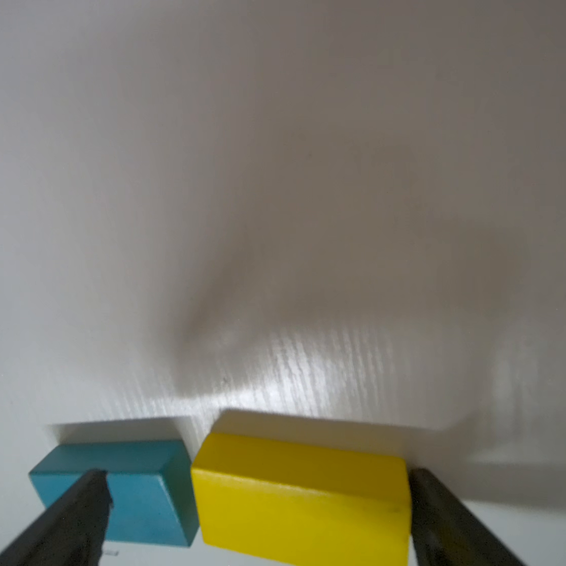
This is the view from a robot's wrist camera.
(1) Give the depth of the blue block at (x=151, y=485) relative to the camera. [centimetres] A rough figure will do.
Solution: 11 cm
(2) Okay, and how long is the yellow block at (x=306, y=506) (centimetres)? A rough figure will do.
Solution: 6 cm
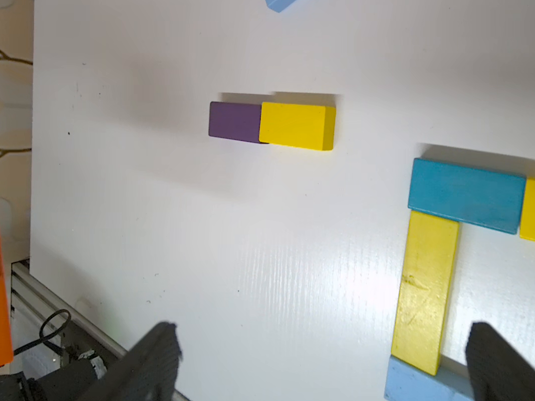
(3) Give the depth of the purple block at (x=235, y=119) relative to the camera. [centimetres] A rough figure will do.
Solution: 28 cm
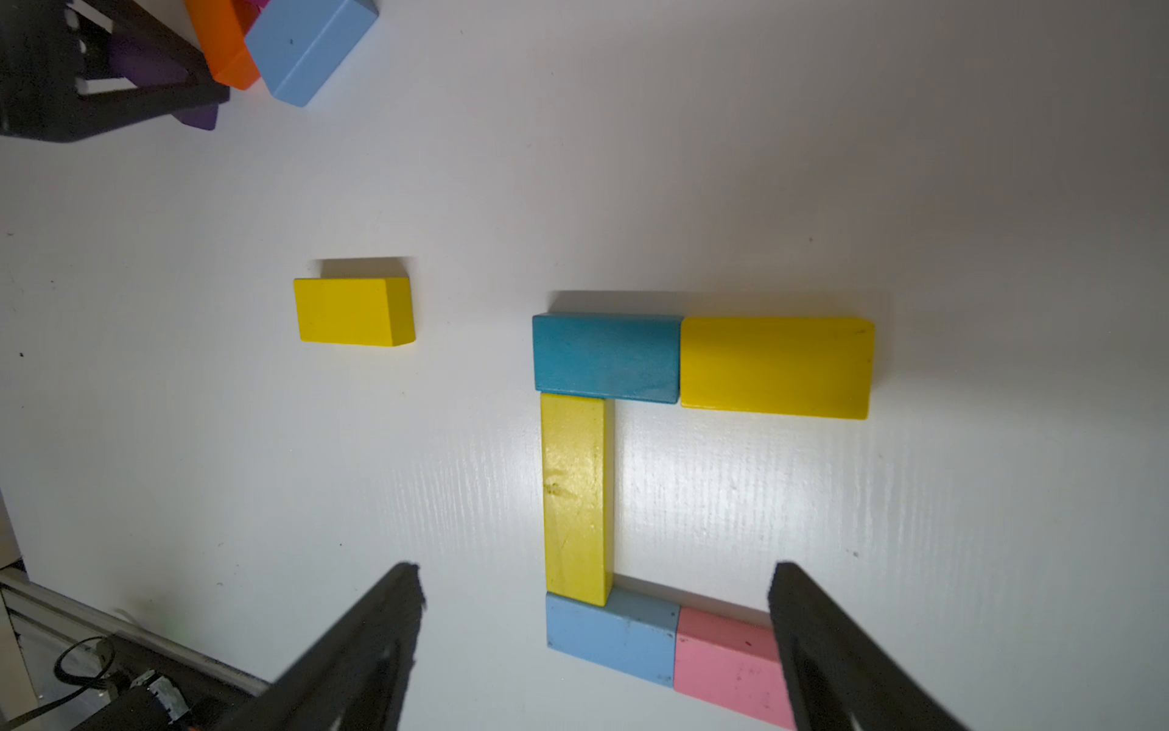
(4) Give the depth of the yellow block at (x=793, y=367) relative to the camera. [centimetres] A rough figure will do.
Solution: 14 cm
